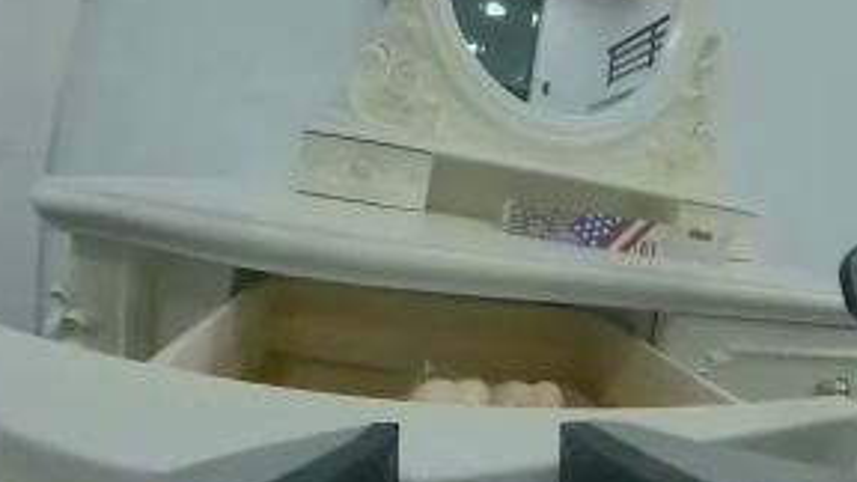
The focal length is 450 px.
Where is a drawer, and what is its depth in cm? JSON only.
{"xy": [337, 168], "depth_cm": 54.8}
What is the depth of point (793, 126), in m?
0.857
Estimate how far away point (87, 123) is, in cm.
60.2
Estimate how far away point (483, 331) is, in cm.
39.0
